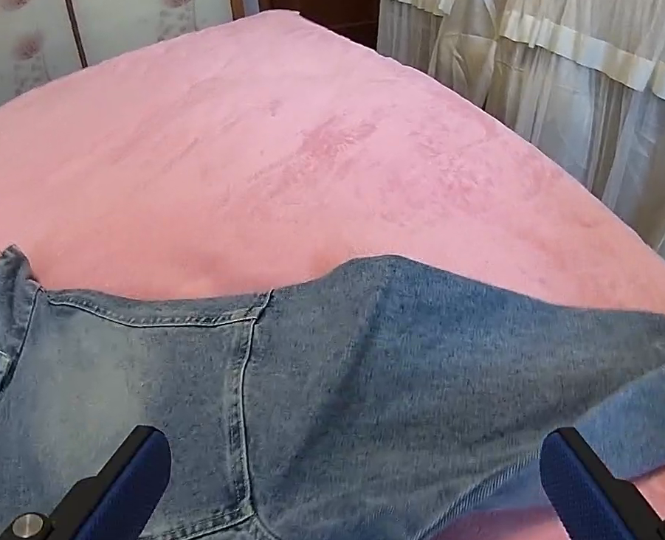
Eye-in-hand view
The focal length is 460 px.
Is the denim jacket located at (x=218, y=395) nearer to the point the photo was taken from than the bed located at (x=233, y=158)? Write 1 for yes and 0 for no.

1

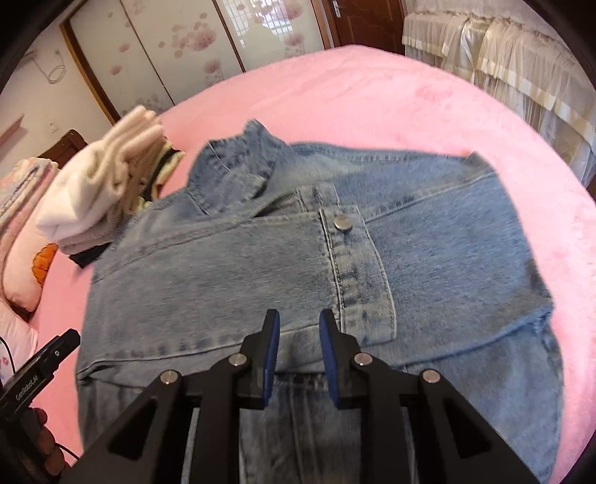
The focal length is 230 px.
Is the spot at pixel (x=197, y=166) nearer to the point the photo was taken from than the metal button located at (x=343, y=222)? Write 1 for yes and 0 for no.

0

